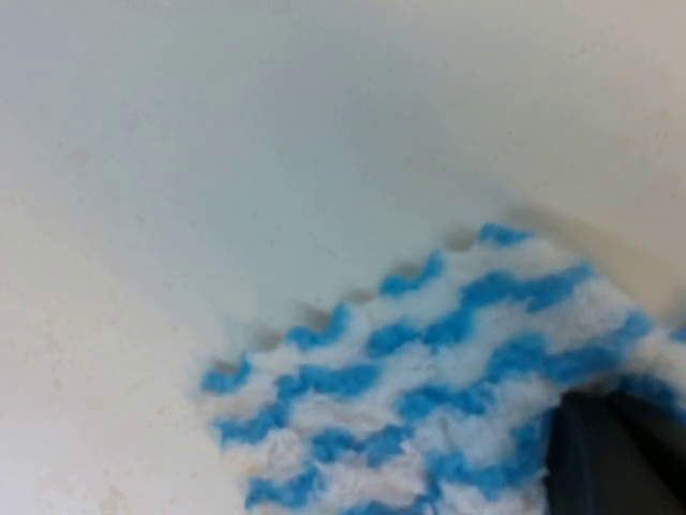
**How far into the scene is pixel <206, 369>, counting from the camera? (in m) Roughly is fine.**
0.13 m

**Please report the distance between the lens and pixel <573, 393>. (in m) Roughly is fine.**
0.11 m

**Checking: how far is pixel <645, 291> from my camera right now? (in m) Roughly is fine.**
0.12 m

